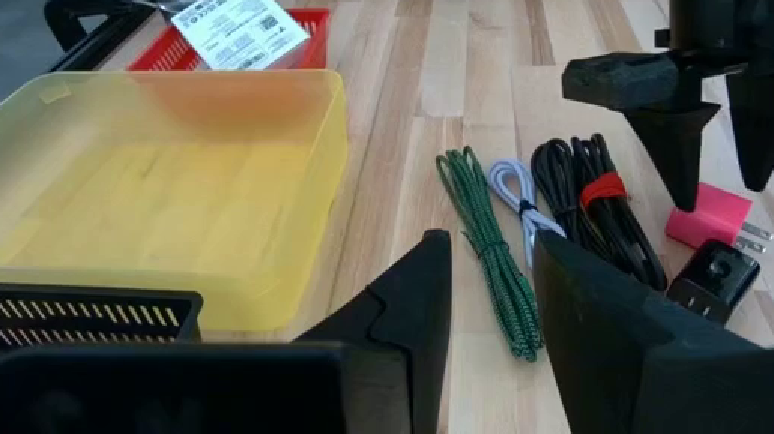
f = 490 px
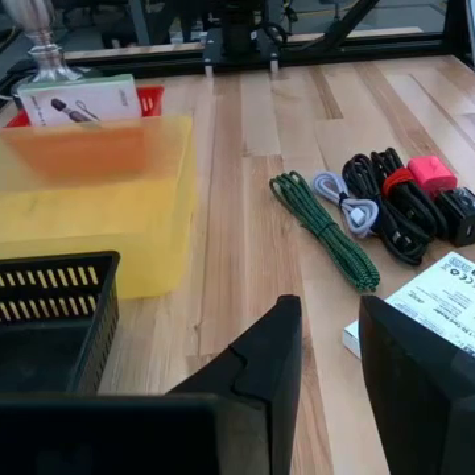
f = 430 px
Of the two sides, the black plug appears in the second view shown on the right.
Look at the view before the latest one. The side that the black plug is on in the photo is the right.
